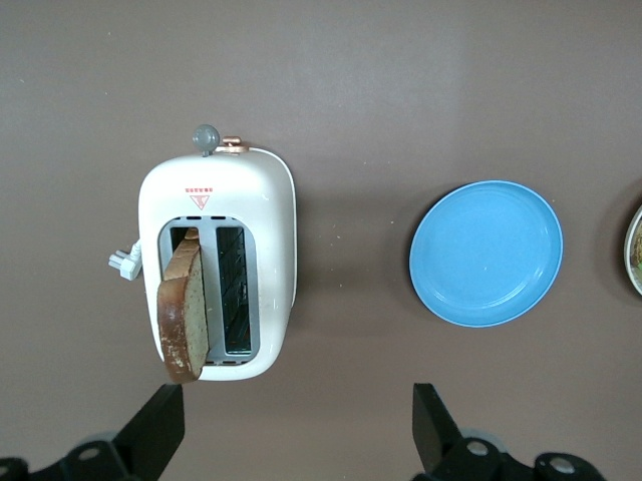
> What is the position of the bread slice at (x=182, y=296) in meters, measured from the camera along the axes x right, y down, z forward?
[-0.110, 0.040, 0.300]
